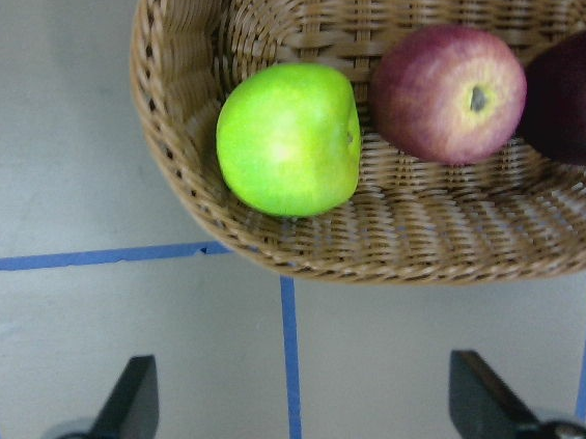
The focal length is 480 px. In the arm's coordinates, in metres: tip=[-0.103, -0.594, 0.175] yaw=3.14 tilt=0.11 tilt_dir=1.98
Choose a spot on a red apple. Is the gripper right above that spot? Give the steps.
Red apple: at (447, 86)
Going straight down, the gripper lands at: (277, 252)
Offset right in the picture ≈ 0.086 m
Offset up in the picture ≈ 0.088 m
Picture right, in the arm's axes = (cos(yaw), sin(yaw)) = (cos(3.14), sin(3.14)) = (-1.000, 0.002)
Picture up, in the arm's axes = (-sin(yaw), cos(yaw)) = (-0.002, -1.000)
Move = offset right * picture right + offset up * picture up = 0.086 * (-1.000, 0.002) + 0.088 * (-0.002, -1.000) = (-0.086, -0.088) m
New position = tip + move = (-0.103, -0.594) + (-0.086, -0.088) = (-0.189, -0.682) m
Distance to move = sqrt((-0.086)^2 + (-0.088)^2) = 0.123 m
Lined up (within 0.02 m)? 0.123 >= 0.02, so no
